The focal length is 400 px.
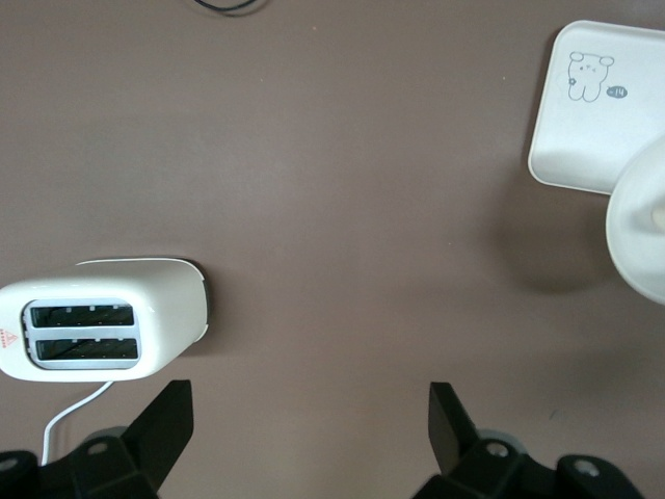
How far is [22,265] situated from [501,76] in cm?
77.8

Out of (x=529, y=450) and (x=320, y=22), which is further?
(x=529, y=450)

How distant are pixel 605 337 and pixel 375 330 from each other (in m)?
0.34

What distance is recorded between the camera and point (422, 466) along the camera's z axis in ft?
2.10

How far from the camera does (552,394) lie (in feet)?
2.02

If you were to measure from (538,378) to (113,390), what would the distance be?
26.50 inches

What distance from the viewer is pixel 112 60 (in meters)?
0.58

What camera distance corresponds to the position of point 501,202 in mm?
582

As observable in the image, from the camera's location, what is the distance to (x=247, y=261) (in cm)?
61.2

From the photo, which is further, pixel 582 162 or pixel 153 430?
pixel 582 162

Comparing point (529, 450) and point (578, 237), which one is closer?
point (578, 237)

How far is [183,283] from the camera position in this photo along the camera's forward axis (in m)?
0.55

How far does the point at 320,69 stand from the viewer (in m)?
0.57

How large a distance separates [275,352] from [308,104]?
0.38m

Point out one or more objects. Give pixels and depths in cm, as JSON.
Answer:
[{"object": "tray", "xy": [593, 115], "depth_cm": 55.6}]

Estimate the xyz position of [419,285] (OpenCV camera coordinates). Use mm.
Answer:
(125, 47, 603)

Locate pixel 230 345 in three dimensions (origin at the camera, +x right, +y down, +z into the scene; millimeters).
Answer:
(-166, 144, 631)

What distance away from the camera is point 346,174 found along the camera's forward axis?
0.59m
